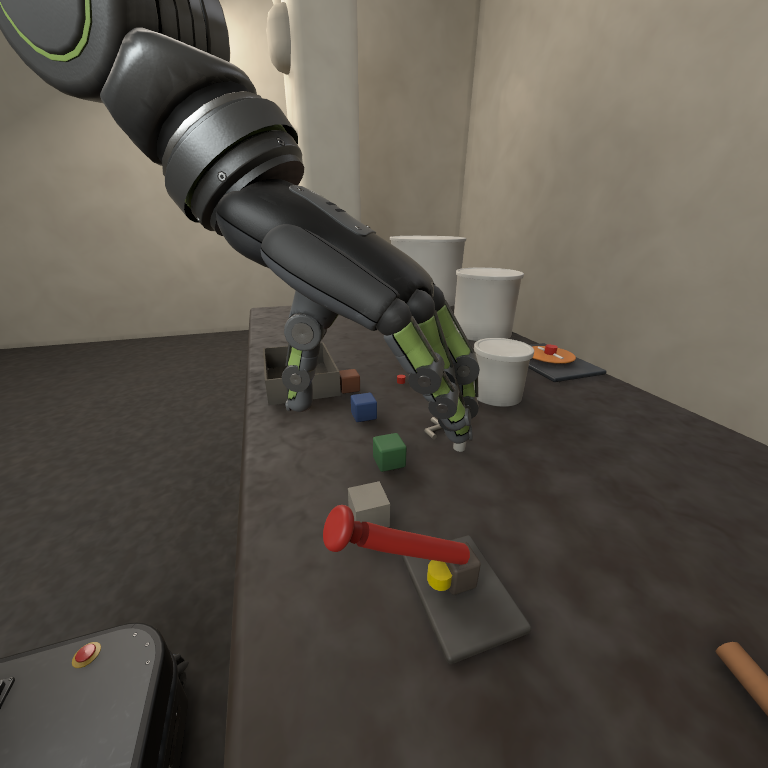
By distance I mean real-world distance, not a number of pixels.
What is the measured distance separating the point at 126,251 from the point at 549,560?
385.9cm

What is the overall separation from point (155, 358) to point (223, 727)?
9.041 ft

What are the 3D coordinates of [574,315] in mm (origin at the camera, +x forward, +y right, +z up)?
(2588, 1404, 505)

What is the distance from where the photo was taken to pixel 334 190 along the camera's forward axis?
2085 millimetres

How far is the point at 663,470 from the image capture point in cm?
43.5

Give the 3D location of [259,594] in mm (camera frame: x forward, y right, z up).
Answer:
(288, -102, -172)

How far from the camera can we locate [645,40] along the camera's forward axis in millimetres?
1914

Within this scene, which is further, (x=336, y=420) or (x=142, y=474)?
(x=142, y=474)

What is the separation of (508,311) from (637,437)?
0.44m

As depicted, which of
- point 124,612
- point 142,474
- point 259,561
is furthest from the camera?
point 142,474

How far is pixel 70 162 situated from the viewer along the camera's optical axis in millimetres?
2715

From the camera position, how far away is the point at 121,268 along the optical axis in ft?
10.13

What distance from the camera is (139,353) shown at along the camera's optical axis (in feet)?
9.80

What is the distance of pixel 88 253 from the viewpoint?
9.761ft

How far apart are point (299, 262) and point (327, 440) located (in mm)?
370

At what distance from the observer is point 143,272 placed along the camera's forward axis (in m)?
3.15

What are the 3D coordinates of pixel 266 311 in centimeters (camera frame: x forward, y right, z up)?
(114.8, -38.4, 23.7)

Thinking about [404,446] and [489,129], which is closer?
[404,446]

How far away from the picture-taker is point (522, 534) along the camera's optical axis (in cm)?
34.5

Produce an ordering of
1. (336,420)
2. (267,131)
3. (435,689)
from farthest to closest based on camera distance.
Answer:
(336,420)
(435,689)
(267,131)

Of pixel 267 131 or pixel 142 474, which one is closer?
pixel 267 131

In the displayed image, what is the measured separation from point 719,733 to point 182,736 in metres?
1.00

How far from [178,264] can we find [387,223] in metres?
2.04
